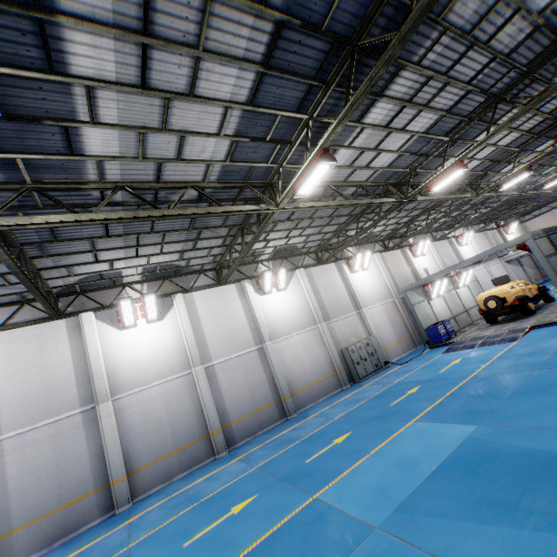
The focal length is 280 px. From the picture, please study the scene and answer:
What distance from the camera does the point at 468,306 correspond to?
2264cm

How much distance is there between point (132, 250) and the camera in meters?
11.2

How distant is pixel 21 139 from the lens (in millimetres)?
5664

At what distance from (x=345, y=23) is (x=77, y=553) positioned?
51.6 feet

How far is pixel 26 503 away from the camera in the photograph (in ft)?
31.9

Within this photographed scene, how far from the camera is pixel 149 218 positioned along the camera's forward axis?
301 inches

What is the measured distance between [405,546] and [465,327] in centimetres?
2059

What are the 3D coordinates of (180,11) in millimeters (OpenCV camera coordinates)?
(-1634, -4452, 4648)

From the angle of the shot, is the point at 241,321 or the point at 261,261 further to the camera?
the point at 261,261

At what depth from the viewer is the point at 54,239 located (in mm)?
8914

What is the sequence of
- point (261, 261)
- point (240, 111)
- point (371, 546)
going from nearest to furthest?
point (371, 546), point (240, 111), point (261, 261)

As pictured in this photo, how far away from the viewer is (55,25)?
4270 millimetres

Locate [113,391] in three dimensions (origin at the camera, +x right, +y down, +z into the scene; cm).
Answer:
(-710, 485, 1199)

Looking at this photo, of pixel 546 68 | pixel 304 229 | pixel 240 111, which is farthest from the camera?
pixel 304 229

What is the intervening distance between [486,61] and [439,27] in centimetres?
290

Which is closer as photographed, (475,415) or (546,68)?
(475,415)

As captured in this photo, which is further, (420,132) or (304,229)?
(304,229)

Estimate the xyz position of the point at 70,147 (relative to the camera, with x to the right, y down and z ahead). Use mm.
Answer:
(-4562, -2879, 6121)

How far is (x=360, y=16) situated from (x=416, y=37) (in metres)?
1.92

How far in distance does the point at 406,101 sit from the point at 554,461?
9584 millimetres

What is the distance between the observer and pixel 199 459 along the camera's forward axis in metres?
12.4

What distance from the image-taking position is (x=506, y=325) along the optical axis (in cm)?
1631

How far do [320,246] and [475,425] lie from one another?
14030mm
